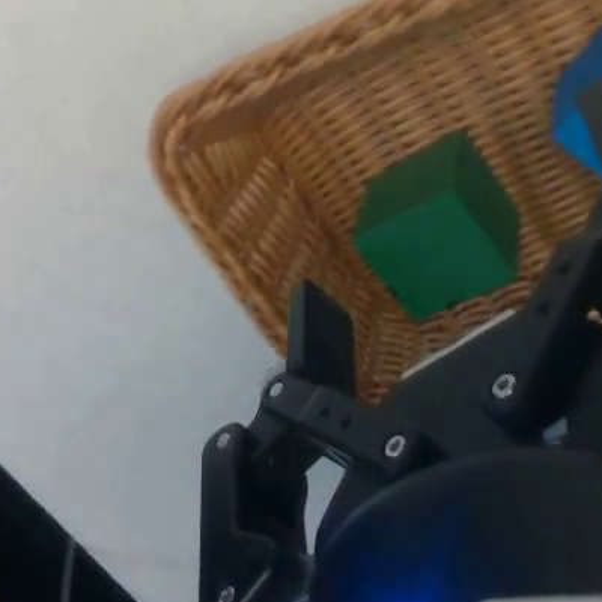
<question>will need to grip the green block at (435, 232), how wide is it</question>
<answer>6.9 cm</answer>
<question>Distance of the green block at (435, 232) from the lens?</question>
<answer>36.5 cm</answer>
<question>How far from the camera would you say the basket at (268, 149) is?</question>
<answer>41.5 cm</answer>
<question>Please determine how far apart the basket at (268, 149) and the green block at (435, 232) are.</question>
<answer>9.6 cm</answer>
